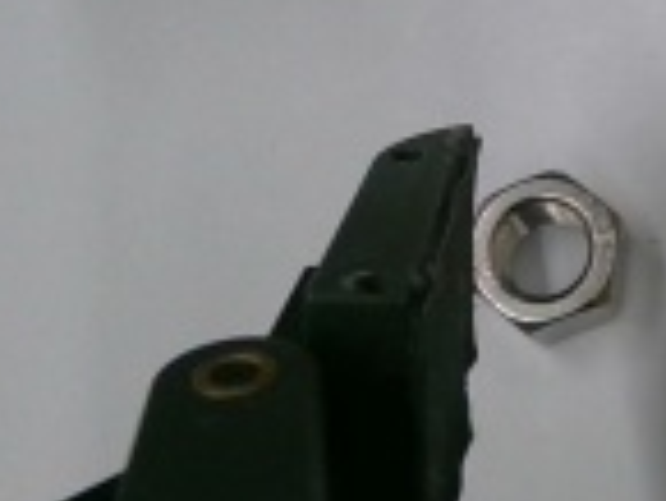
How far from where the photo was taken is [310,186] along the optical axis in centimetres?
16.7

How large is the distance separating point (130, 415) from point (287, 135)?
1.97 inches

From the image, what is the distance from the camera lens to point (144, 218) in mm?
178

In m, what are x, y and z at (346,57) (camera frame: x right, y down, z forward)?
(0.002, -0.033, 0.171)

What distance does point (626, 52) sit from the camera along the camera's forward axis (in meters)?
0.152

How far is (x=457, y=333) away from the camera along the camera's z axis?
0.280 ft

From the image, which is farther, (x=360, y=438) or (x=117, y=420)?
(x=117, y=420)

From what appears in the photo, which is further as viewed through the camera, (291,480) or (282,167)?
(282,167)

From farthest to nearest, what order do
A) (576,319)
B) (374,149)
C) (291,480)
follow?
(374,149), (576,319), (291,480)

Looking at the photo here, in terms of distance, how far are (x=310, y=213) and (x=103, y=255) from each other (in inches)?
1.44

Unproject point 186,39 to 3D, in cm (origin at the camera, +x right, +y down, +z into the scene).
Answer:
(-2.5, -3.8, 18.4)

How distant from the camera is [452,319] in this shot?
84 mm

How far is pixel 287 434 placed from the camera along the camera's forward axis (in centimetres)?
6.6

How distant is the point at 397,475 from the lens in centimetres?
7.6

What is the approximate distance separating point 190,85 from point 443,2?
47 mm

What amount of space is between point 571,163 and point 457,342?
74 millimetres

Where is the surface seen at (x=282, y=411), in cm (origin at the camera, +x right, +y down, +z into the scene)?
(-0.3, 1.0, 6.8)

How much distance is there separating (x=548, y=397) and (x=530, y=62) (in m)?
0.053

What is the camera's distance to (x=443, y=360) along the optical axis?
80 millimetres

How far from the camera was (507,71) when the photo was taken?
15.9cm

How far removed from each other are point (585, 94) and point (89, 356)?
0.295 feet

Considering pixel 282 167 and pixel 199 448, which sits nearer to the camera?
pixel 199 448

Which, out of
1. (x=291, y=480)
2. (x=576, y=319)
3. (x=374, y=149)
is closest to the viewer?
(x=291, y=480)
